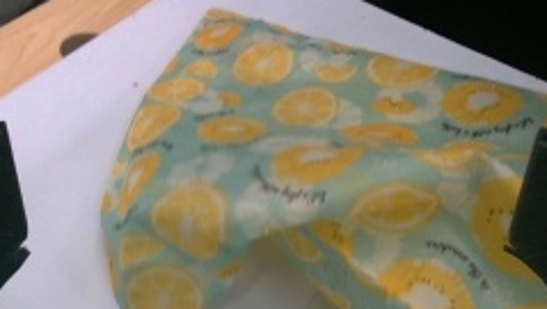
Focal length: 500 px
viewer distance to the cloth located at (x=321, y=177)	0.259 metres
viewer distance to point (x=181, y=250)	0.273 metres
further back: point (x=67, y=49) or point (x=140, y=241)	point (x=67, y=49)
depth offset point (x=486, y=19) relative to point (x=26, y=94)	0.766 metres
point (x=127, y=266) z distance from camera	0.288 metres
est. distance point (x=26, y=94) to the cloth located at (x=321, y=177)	0.277 metres
